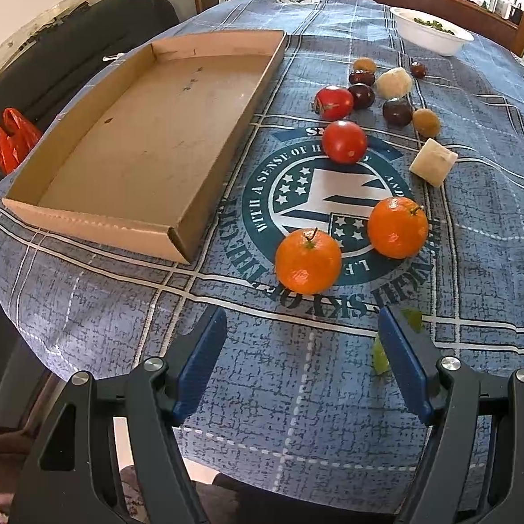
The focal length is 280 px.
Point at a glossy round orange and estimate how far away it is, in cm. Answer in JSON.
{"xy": [398, 225], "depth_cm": 14.1}
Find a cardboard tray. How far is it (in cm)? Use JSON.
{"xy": [131, 171], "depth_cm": 18.8}
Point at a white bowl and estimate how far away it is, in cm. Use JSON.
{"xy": [442, 42], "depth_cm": 30.7}
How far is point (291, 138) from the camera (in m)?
0.21
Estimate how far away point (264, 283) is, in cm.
14.8
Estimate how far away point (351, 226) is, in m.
0.17
